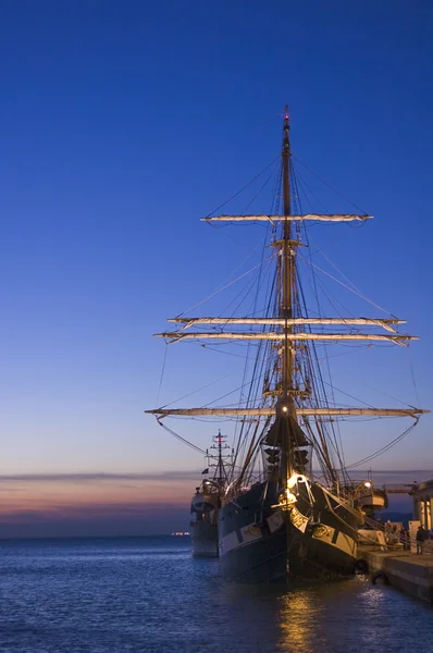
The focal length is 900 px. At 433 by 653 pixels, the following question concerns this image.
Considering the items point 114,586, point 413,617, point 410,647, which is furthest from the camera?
point 114,586

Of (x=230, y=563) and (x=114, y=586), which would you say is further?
(x=114, y=586)

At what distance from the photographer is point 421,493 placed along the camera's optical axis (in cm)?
6525

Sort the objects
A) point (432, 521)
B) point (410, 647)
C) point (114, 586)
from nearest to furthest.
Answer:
point (410, 647) < point (114, 586) < point (432, 521)

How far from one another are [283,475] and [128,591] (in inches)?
526

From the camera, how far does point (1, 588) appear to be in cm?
5288

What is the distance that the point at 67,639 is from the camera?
86.7ft

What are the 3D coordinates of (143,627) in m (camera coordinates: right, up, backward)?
(-2.32, -9.50, -28.55)

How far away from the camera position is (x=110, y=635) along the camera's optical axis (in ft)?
88.5

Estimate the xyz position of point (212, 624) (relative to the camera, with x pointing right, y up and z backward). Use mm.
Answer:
(-118, -9189, -27922)

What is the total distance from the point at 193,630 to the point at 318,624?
3.73 meters

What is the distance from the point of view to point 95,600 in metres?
40.2

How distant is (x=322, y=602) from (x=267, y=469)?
9.33 metres

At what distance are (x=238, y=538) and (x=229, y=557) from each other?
2.82 m

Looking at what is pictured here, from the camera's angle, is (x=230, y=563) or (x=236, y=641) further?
(x=230, y=563)

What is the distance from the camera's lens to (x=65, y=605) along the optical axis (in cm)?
3819

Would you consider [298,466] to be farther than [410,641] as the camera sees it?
Yes

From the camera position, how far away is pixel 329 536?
38062 millimetres

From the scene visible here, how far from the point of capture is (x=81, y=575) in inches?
2692

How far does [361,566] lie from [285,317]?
41.6 ft

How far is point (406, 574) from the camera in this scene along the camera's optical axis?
104 ft

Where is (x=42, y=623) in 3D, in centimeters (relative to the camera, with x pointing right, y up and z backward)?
(-599, -1024, -3123)

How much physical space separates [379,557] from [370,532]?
402 inches
